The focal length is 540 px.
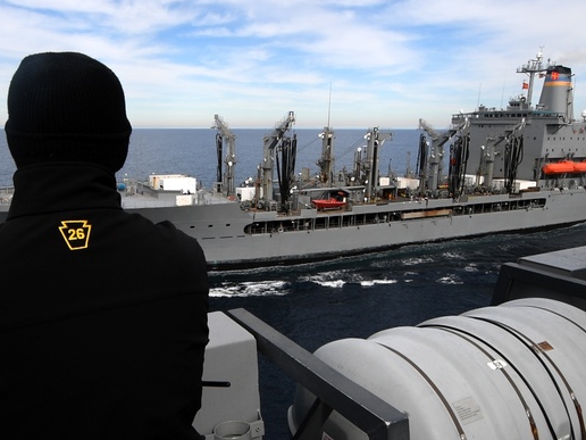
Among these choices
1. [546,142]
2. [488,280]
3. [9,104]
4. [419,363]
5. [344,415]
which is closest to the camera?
[9,104]

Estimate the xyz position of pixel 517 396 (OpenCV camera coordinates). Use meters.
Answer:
(1.14, 0.90, 2.85)

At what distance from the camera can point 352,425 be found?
8.58ft

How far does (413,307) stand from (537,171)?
2273 centimetres

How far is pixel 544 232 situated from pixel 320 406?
4112 cm

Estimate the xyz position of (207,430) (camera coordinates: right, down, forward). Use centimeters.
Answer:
(-38, 91, 231)

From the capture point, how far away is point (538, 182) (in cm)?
4005

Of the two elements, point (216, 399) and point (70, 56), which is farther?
point (216, 399)

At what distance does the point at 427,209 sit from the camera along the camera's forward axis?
33.3m

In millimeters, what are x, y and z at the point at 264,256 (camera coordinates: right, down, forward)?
(-1564, 1891, 27836)

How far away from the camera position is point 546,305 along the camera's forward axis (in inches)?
149

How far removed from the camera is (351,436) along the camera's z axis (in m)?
2.60

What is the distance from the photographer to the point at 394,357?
2.77m

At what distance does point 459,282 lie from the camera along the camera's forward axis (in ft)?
87.6

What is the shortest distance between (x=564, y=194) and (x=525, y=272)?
39.1m

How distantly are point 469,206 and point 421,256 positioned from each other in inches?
245

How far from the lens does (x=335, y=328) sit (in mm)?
20649

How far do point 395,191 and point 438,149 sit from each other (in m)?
3.69

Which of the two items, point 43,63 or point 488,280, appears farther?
point 488,280

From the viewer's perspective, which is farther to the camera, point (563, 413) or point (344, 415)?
point (563, 413)

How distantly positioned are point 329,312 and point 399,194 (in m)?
14.6

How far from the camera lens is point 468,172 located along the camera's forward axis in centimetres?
4894

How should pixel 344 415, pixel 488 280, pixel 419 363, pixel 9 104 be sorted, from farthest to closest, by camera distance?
pixel 488 280 → pixel 419 363 → pixel 344 415 → pixel 9 104
